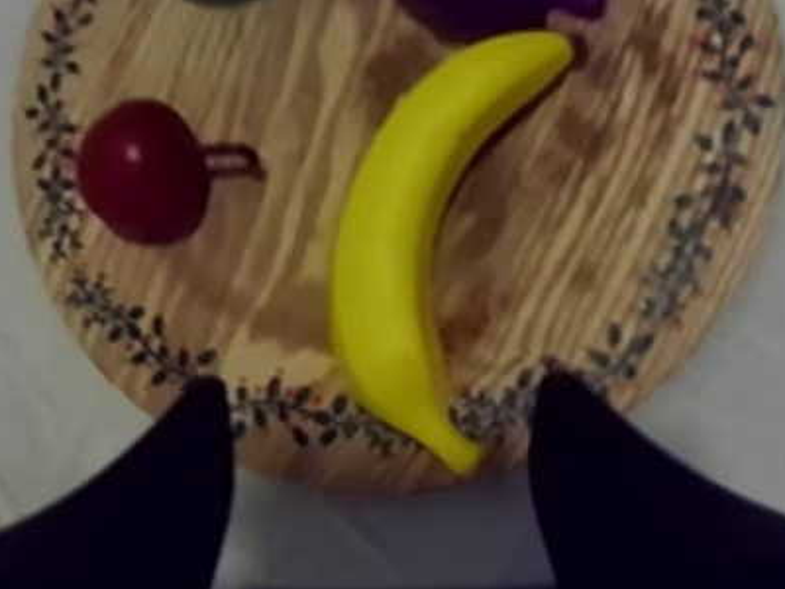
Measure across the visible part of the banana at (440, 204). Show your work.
Real size ≈ 14.1 cm
Edge pixels: (391, 424), (477, 43)
Size in the image = sqrt((477 - 391)^2 + (424 - 43)^2) = 391 px
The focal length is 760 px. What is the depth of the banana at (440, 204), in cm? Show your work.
Depth = focal length * real size / size in the image = 760 * 14.1 / 391 = 27.4 cm
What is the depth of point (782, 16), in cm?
27.2
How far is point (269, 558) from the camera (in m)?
0.288
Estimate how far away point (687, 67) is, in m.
0.272
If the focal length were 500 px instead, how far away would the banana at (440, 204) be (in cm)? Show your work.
Depth = focal length * real size / size in the image = 500 * 14.1 / 391 = 18.0 cm
